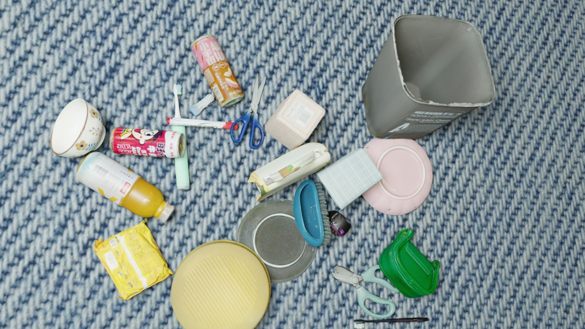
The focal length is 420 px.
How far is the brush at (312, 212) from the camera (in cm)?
88.0
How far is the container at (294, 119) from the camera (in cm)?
88.5
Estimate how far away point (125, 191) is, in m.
0.78
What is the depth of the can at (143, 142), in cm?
82.5
